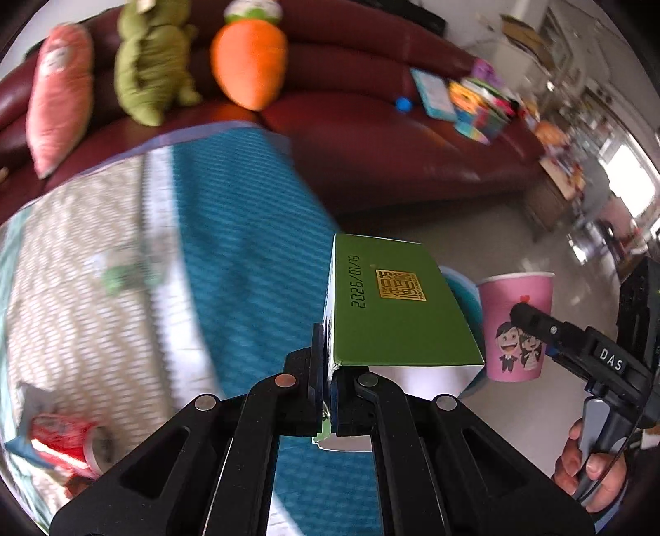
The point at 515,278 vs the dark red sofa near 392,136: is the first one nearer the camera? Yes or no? Yes
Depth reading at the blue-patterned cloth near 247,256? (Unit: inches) 11.0 inches
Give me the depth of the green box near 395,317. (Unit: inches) 4.0 inches
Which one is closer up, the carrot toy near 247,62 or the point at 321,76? The carrot toy near 247,62
